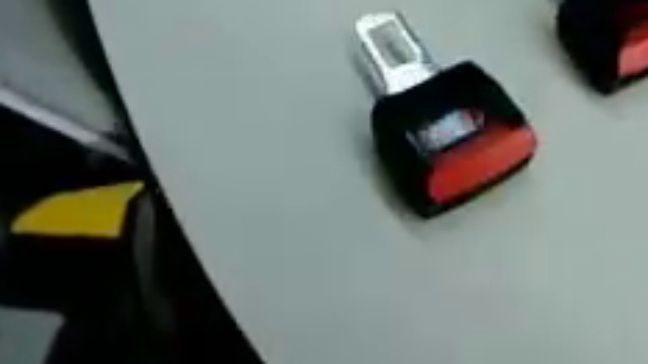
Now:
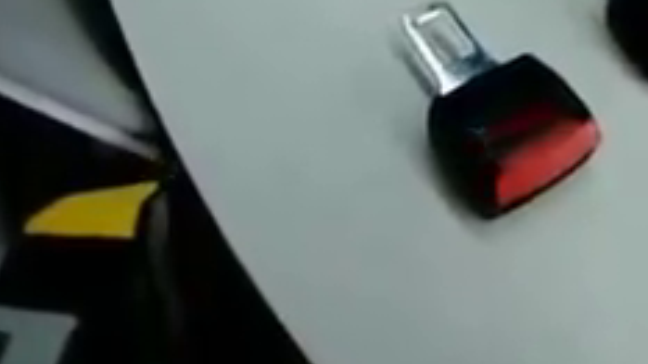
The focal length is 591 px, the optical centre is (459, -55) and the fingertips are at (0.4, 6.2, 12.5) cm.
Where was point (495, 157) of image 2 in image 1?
[429, 159]
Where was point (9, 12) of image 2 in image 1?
out of view
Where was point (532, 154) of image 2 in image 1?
[466, 157]
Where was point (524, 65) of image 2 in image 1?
[464, 70]
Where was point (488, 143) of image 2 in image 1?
[422, 145]
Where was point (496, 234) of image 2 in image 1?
[434, 236]
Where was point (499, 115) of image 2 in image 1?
[433, 118]
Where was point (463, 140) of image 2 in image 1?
[401, 142]
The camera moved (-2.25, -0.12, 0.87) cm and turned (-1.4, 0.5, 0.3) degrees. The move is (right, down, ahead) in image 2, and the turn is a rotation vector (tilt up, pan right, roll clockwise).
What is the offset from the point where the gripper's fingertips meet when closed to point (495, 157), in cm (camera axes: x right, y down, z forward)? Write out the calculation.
In image 1: (429, 159)
Lens distortion: small
Corrected for the turn = (429, 159) rotated by (1.4, -0.5, -0.3) degrees = (425, 143)
Shift in x = 425 - 495 = -70 px
Pixels from centre = 425 - 459 = -34 px
Depth = (focal length · move right - pixels from centre · move ahead) / shift = (591 · (-2.25) - (-34) · 0.87) / (-70) = (-1329.75 - (-29.58)) / (-70) = -1300.17 / (-70) = 18.6 cm
Right of the camera ≈ 1.2 cm
Down from the camera ≈ 7.0 cm
From the fingertips = (right, down, depth) - fingertips = (1.2, 7.0, 18.6) - (0.4, 6.2, 12.5) = (0.8, 0.8, 6.1) cm
Between the fingers? no
